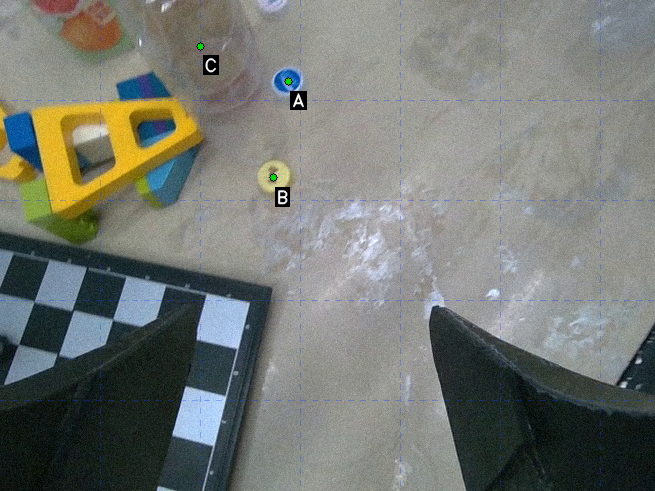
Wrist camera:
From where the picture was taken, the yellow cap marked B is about 34 centimeters away.
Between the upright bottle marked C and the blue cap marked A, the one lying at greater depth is the blue cap.
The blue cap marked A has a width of 3 centimeters.
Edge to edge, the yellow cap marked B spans 3 centimeters.
